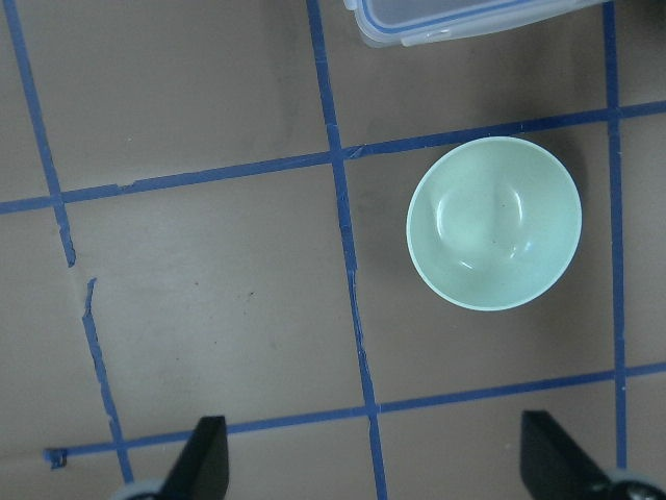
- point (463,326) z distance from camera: 45 centimetres.
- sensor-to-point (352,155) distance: 41 centimetres.
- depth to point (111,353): 45 centimetres.
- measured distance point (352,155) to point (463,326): 19 centimetres.
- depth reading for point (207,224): 42 centimetres.
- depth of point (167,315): 44 centimetres.
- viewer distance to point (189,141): 41 centimetres.
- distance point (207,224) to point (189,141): 7 centimetres.
